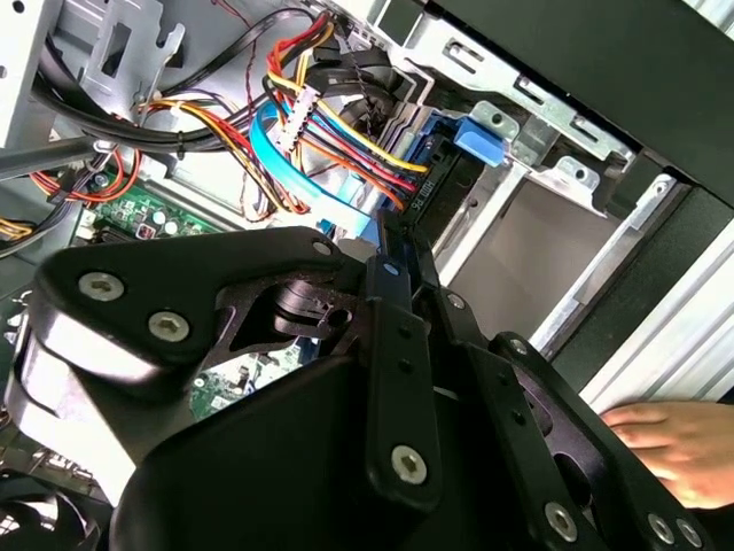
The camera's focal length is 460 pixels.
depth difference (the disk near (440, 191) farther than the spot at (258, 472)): 10.3 centimetres
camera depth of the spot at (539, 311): 21.3 centimetres
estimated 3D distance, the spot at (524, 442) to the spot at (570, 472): 2.8 centimetres
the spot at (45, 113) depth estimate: 21.7 centimetres
